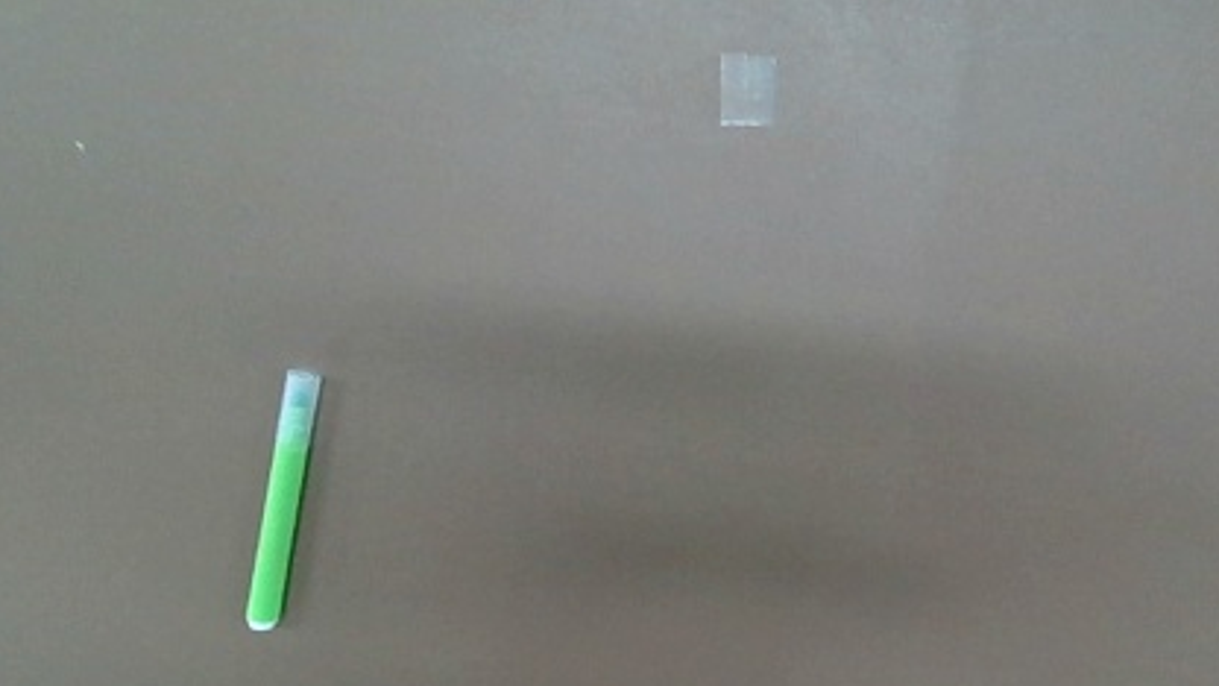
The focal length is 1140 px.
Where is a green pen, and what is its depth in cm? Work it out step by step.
Location: (300, 388)
Endpoints: (261, 631), (303, 374)
Size in the image = √((303 − 261)² + (631 − 374)²) = 260 px
Actual size ≈ 13.2 cm
Distance from the camera = focal length × actual size ÷ size in the image = 1140 × 13.2 ÷ 260 = 57.9 cm
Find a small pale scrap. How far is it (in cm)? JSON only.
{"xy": [751, 74], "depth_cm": 49.5}
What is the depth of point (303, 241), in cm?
52.0
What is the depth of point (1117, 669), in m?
0.55
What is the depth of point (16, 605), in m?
0.57
